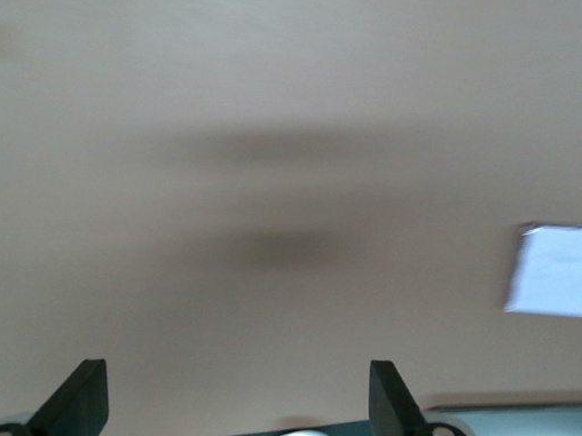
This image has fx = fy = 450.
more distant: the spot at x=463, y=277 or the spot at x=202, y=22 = spot at x=463, y=277
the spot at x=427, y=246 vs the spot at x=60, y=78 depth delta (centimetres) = 7
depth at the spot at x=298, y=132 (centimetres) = 38
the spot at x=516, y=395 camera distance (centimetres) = 48
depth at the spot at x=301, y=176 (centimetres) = 39
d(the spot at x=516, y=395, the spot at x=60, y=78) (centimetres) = 53
